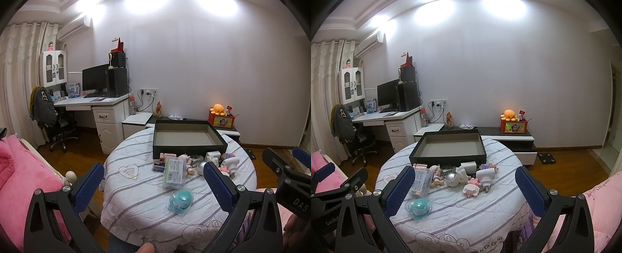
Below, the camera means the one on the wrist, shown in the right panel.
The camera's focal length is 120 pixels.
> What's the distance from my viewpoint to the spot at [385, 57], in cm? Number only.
141.1
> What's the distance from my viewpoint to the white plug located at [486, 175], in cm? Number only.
32.3
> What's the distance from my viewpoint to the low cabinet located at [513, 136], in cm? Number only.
131.6
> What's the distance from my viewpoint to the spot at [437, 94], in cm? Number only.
157.2
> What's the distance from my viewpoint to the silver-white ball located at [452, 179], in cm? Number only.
32.5
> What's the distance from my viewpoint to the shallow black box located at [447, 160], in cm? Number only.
39.8
